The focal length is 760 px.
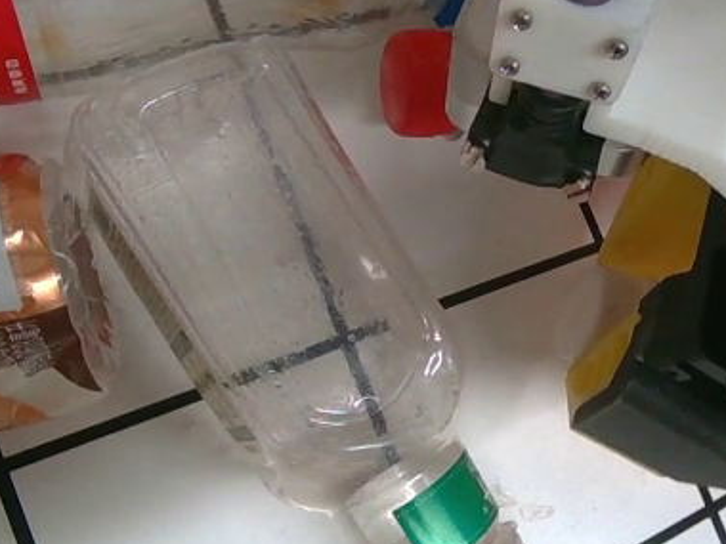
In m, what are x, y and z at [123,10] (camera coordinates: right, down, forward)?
(-0.072, -0.079, 0.241)

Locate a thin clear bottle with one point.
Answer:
(247, 317)

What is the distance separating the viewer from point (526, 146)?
137mm

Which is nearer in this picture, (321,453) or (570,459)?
(321,453)

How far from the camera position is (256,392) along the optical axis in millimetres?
168

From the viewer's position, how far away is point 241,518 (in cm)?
21.1

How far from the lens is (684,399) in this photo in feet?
0.497

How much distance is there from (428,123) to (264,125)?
0.205ft

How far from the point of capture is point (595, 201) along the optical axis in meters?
0.268

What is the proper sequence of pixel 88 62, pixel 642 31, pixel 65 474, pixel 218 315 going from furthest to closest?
pixel 88 62 → pixel 65 474 → pixel 218 315 → pixel 642 31

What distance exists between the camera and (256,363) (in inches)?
6.59

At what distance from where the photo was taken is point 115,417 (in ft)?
0.689

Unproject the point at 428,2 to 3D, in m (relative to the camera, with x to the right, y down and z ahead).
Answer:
(0.022, -0.087, 0.251)

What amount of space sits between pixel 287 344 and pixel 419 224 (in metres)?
0.093

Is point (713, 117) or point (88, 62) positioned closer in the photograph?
point (713, 117)

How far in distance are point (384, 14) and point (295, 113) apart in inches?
3.95

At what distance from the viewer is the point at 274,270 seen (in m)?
0.170

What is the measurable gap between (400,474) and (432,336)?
0.110 ft
